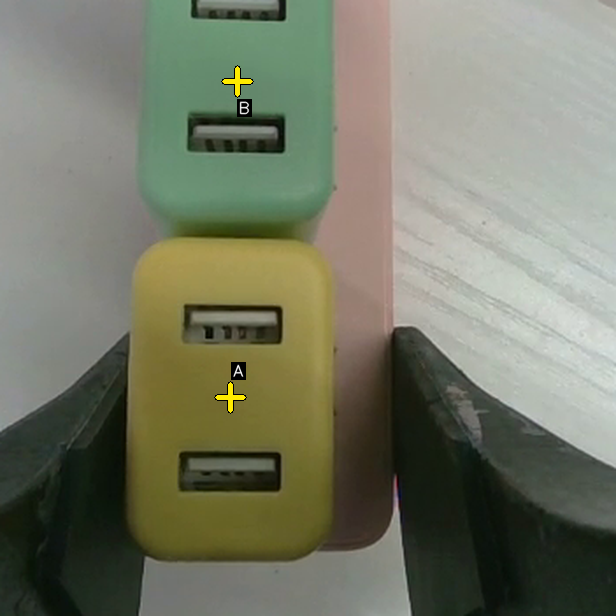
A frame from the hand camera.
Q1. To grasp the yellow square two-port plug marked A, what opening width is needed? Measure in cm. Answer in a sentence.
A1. The breadth of the yellow square two-port plug marked A is about 2.5 cm.

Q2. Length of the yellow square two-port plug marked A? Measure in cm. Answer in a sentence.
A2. End to end, the yellow square two-port plug marked A spans about 3.9 cm.

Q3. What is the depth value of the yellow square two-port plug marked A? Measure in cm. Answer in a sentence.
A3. From the viewpoint of this photo, the yellow square two-port plug marked A is 9.3 cm away.

